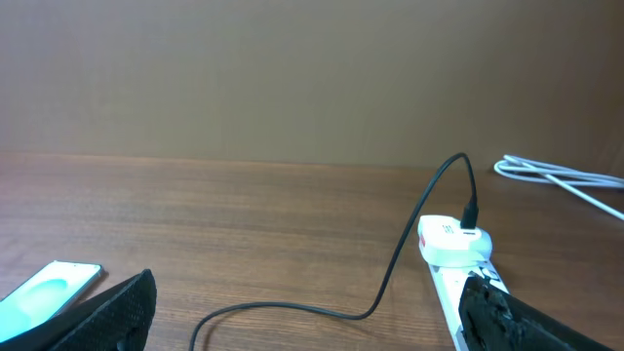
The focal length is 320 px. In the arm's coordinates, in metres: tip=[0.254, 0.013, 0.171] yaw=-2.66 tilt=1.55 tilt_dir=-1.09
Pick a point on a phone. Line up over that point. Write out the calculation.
Phone: at (53, 289)
Where the gripper would land: below the image
Offset right in the image ≈ -0.266 m
Offset up in the image ≈ 0.172 m
Image right, in the arm's axes = (cos(yaw), sin(yaw)) = (cos(-2.66), sin(-2.66)) = (-0.886, -0.463)
Image up, in the arm's axes = (-sin(yaw), cos(yaw)) = (0.463, -0.886)
Move = offset right × image right + offset up × image up = -0.266 × (-0.886, -0.463) + 0.172 × (0.463, -0.886) = (0.315, -0.029) m
New position = tip + move = (0.254, 0.013) + (0.315, -0.029) = (0.569, -0.016) m
Length of the move = √(0.315² + (-0.029)²) = 0.316 m
Lined up already (within 0.02 m)? 0.316 ≥ 0.02, so no
